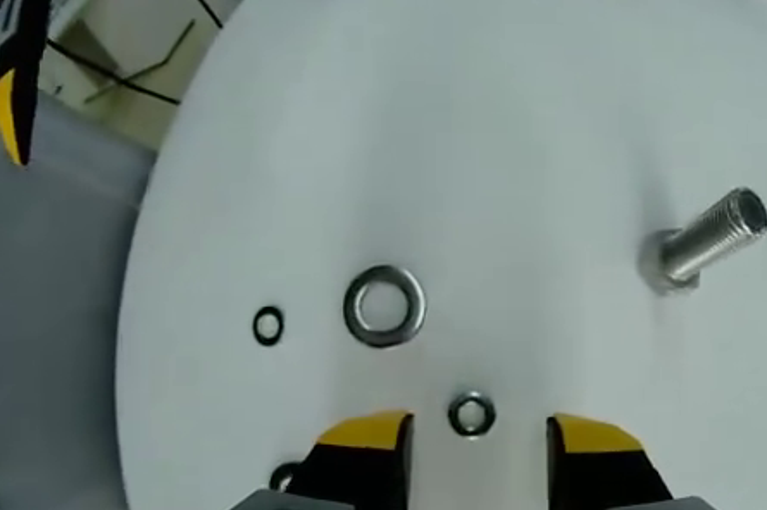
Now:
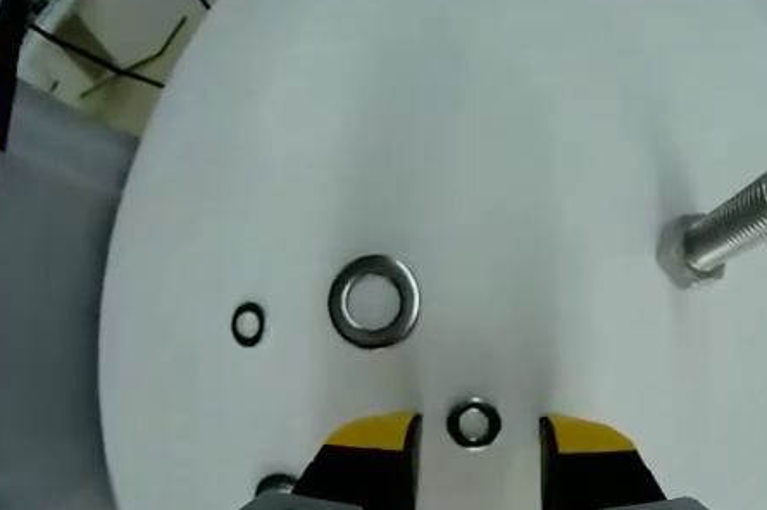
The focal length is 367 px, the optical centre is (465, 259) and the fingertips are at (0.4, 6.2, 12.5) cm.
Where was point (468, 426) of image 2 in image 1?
[466, 417]
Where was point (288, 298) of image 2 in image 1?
[305, 302]
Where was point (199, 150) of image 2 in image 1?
[216, 167]
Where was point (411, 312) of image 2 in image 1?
[417, 316]
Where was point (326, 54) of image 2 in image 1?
[336, 79]
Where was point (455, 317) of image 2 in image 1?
[455, 320]
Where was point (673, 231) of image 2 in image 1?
[652, 244]
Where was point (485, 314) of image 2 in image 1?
[482, 317]
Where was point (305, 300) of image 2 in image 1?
[322, 304]
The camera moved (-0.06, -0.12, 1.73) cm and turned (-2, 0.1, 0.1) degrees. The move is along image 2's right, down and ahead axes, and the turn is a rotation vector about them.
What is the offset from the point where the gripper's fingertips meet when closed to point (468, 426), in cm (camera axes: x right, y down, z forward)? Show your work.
In image 1: (466, 417)
Lens distortion: small
Without the rotation = (466, 417) rotated by (2, -0.1, -0.1) degrees = (466, 402)
Parallax in y = 402 - 426 = -24 px
Pixels from centre = 402 - 259 = 143 px
Depth = (focal length * move down - pixels from centre * move ahead) / parallax = (367 * (-0.12) - 143 * 1.73) / (-24) = (-44.04 - 247.39) / (-24) = -291.43 / (-24) = 12.1 cm
Right of the camera ≈ 0.1 cm
Down from the camera ≈ 6.0 cm
From the fingertips = (right, down, depth) - fingertips = (0.1, 6.0, 12.1) - (0.4, 6.2, 12.5) = (-0.3, -0.2, -0.4) cm
Between the fingers? yes
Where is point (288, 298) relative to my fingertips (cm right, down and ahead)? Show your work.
In image 1: (305, 302)
Lens distortion: too large to triangulate
Estimated depth ≈ 13.3 cm
Right of the camera ≈ -7.0 cm
Down from the camera ≈ 1.6 cm
From the fingertips = (right, down, depth) - fingertips = (-7.0, 1.6, 13.3) - (0.4, 6.2, 12.5) = (-7.4, -4.6, 0.8) cm
Between the fingers? no
